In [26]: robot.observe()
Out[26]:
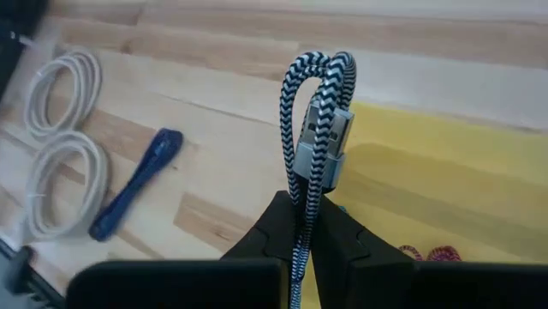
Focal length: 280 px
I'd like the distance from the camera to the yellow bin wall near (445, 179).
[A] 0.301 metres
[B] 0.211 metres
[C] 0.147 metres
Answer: B
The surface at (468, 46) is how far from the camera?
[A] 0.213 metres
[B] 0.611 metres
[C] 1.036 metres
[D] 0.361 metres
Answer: A
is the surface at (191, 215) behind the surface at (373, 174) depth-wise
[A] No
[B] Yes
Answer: B
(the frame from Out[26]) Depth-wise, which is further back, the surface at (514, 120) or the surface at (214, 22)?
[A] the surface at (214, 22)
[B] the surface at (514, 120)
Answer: A
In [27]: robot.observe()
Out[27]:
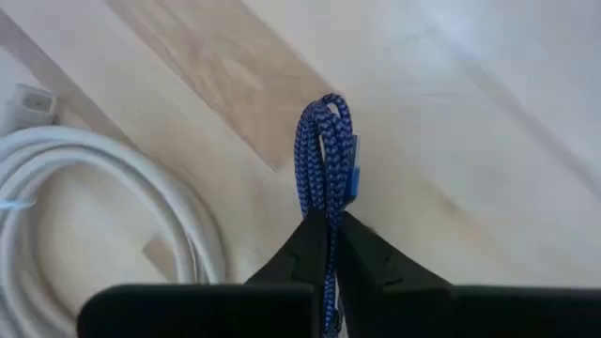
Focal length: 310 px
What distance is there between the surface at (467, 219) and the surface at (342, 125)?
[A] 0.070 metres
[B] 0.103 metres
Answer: A
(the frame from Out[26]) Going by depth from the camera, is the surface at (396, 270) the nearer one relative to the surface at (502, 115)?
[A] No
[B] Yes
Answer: B
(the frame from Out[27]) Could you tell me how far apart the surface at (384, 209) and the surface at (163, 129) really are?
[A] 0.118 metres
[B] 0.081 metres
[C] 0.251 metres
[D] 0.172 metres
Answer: A
